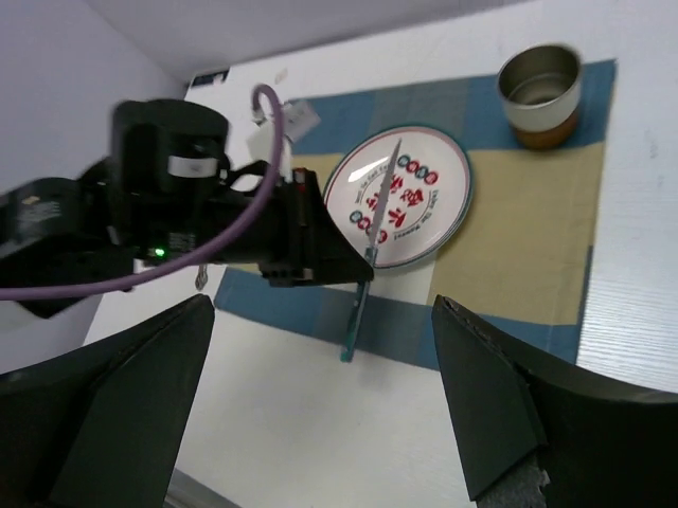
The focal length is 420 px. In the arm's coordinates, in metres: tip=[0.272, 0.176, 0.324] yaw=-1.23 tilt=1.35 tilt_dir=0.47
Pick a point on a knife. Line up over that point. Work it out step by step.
Knife: pixel (371, 253)
Where the gripper would land: (493, 397)
Error right in the image: about -0.086 m
Error up in the image: about 0.135 m
Image right, in the arm's axes = (cos(yaw), sin(yaw)) = (cos(-1.23), sin(-1.23)) = (0.334, -0.942)
Image up, in the arm's axes = (-sin(yaw), cos(yaw)) = (0.942, 0.334)
Move = error right * image right + error up * image up = -0.086 * (0.334, -0.942) + 0.135 * (0.942, 0.334) = (0.098, 0.126) m
New position = tip + move = (0.272, 0.176) + (0.098, 0.126) = (0.370, 0.302) m
Distance to move = sqrt(0.098^2 + 0.126^2) = 0.160 m
Already lined up (within 0.02 m)? 0.160 >= 0.02, so no
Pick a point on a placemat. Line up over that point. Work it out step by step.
Placemat: pixel (514, 265)
Where the gripper would land: (493, 397)
Error right in the image: about 0.039 m
Error up in the image: about 0.128 m
Image right, in the arm's axes = (cos(yaw), sin(yaw)) = (cos(-1.23), sin(-1.23)) = (0.334, -0.942)
Image up, in the arm's axes = (-sin(yaw), cos(yaw)) = (0.942, 0.334)
Move = error right * image right + error up * image up = 0.039 * (0.334, -0.942) + 0.128 * (0.942, 0.334) = (0.134, 0.006) m
New position = tip + move = (0.272, 0.176) + (0.134, 0.006) = (0.406, 0.182) m
Distance to move = sqrt(0.134^2 + 0.006^2) = 0.134 m
Already lined up (within 0.02 m)? 0.134 >= 0.02, so no
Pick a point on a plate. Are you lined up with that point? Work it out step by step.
Plate: pixel (431, 182)
Where the gripper would land: (493, 397)
Error right in the image: about -0.037 m
Error up in the image: about 0.253 m
Image right, in the arm's axes = (cos(yaw), sin(yaw)) = (cos(-1.23), sin(-1.23)) = (0.334, -0.942)
Image up, in the arm's axes = (-sin(yaw), cos(yaw)) = (0.942, 0.334)
Move = error right * image right + error up * image up = -0.037 * (0.334, -0.942) + 0.253 * (0.942, 0.334) = (0.226, 0.119) m
New position = tip + move = (0.272, 0.176) + (0.226, 0.119) = (0.498, 0.295) m
Distance to move = sqrt(0.226^2 + 0.119^2) = 0.255 m
Lined up (within 0.02 m)? 0.255 >= 0.02, so no
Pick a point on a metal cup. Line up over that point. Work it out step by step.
Metal cup: pixel (540, 79)
Where the gripper would land: (493, 397)
Error right in the image: about 0.104 m
Error up in the image: about 0.311 m
Image right, in the arm's axes = (cos(yaw), sin(yaw)) = (cos(-1.23), sin(-1.23)) = (0.334, -0.942)
Image up, in the arm's axes = (-sin(yaw), cos(yaw)) = (0.942, 0.334)
Move = error right * image right + error up * image up = 0.104 * (0.334, -0.942) + 0.311 * (0.942, 0.334) = (0.328, 0.006) m
New position = tip + move = (0.272, 0.176) + (0.328, 0.006) = (0.600, 0.182) m
Distance to move = sqrt(0.328^2 + 0.006^2) = 0.328 m
Already lined up (within 0.02 m)? 0.328 >= 0.02, so no
